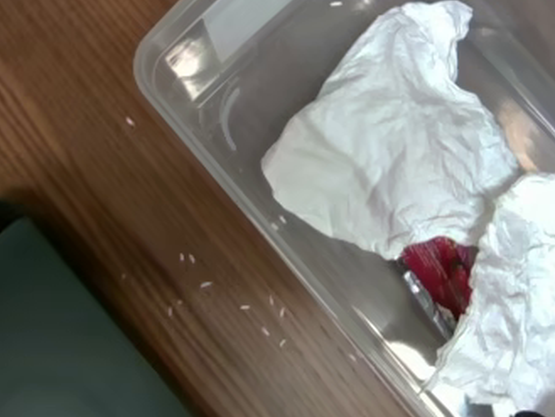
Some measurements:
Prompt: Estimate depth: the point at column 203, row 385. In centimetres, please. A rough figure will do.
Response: ~34 cm

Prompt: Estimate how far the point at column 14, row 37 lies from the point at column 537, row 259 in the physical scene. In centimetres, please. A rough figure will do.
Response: ~35 cm

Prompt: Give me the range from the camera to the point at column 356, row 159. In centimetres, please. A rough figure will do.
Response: ~32 cm

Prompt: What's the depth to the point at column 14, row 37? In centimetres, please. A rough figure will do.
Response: ~36 cm

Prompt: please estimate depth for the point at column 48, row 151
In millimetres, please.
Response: ~352 mm

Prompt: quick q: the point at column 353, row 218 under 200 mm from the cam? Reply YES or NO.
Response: NO

